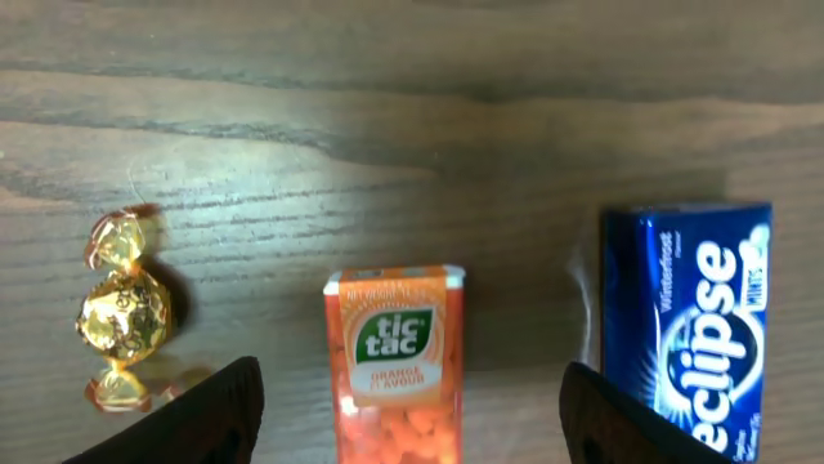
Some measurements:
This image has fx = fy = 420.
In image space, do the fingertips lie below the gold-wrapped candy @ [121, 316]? yes
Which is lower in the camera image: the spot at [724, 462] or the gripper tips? the spot at [724, 462]
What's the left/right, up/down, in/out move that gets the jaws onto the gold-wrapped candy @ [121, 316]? 3.0 inches left, 0.2 inches up and 0.6 inches forward
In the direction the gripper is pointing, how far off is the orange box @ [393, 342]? 0.7 inches
